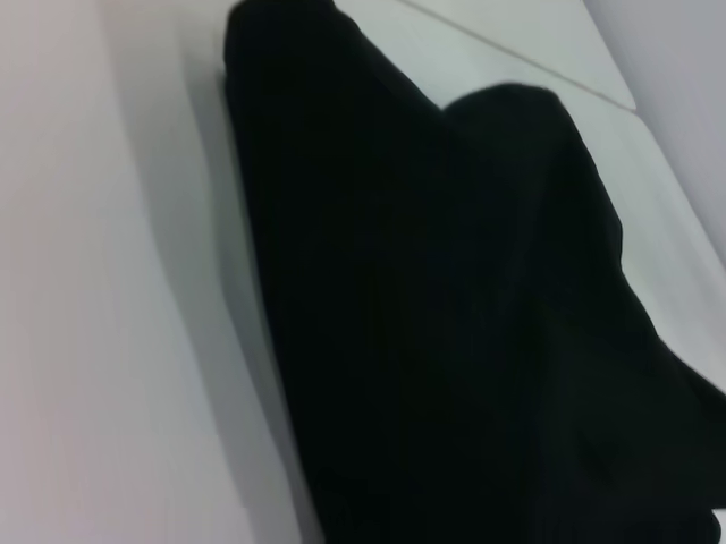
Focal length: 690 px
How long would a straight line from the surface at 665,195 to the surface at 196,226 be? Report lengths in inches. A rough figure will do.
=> 23
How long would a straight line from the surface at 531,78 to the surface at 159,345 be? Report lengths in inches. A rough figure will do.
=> 17
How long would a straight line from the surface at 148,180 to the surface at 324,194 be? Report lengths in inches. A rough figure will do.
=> 2
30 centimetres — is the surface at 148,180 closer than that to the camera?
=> Yes
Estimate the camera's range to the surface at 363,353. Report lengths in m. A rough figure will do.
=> 0.21
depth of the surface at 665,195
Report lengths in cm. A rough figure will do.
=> 68
